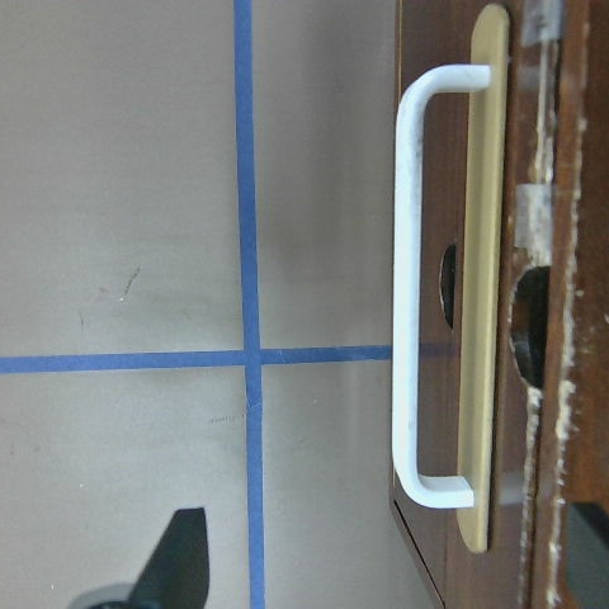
<question>Determine the vertical component, in the gripper camera image, of the white handle at [405, 292]'s offset from the gripper's pointing line. In millimetres, please.</question>
<answer>56 mm up</answer>
<question>What's the sideways correction so the jaws line up with the white handle at [405, 292] in millimetres?</question>
<answer>12 mm right</answer>
